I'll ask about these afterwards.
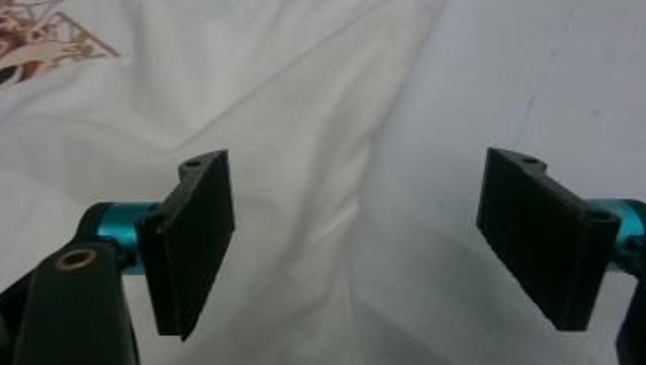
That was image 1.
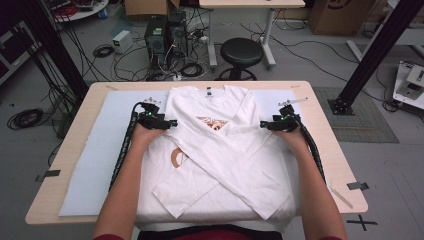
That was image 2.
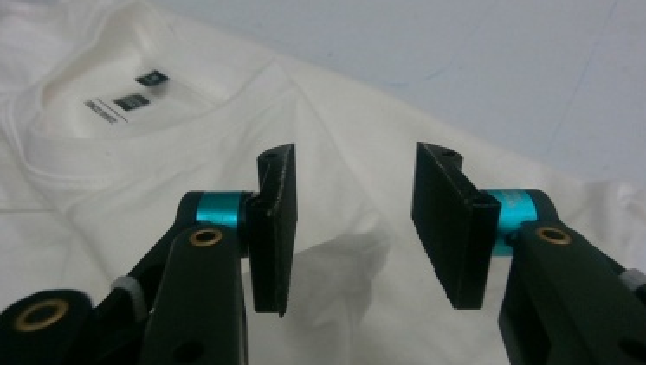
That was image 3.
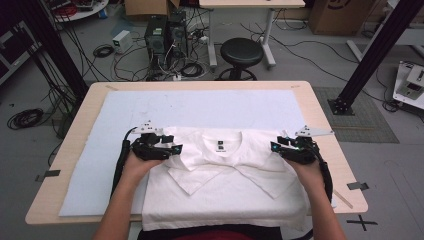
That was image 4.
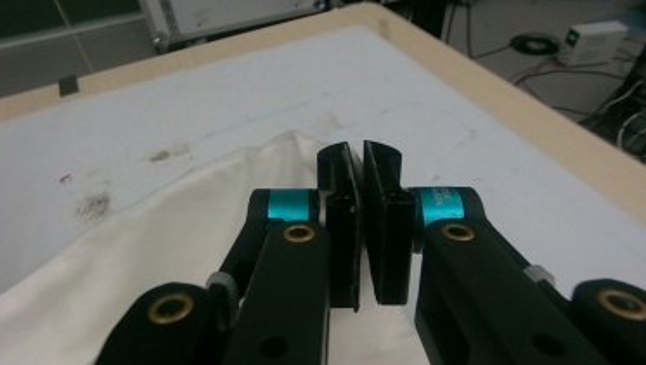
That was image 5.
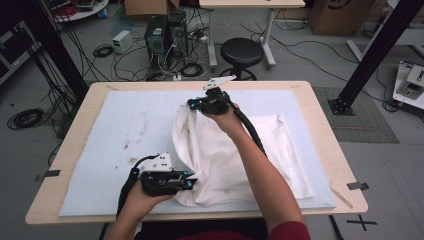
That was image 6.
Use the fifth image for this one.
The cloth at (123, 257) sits 9.6 inches from the camera.
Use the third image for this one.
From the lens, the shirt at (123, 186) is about 7.3 inches away.
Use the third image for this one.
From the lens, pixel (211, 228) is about 2.9 inches away.
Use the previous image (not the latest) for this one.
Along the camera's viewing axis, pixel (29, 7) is 79.9 inches out.
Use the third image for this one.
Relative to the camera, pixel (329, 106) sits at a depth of 8.7 inches.
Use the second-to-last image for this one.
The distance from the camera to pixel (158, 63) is 18.4 inches.
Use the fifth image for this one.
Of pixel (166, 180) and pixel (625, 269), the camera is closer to pixel (625, 269).
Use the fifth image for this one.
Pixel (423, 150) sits 12.4 inches from the camera.
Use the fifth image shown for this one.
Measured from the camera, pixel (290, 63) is 16.9 inches away.
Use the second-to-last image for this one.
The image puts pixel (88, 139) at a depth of 13.7 inches.
